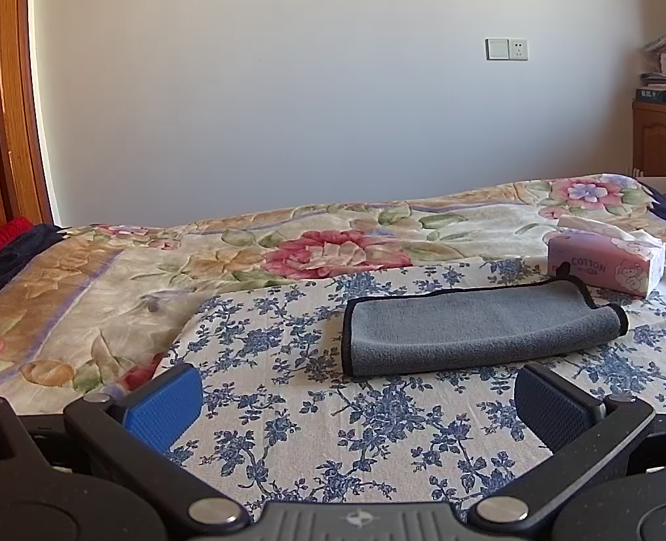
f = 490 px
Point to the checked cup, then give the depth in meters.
I don't see any checked cup in this image.

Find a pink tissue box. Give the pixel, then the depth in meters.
<605, 259>, 0.554 metres

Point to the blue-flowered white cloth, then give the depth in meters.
<292, 389>, 0.444 metres

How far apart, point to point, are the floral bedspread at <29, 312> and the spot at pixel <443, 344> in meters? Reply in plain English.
Straight line: 0.594 metres.

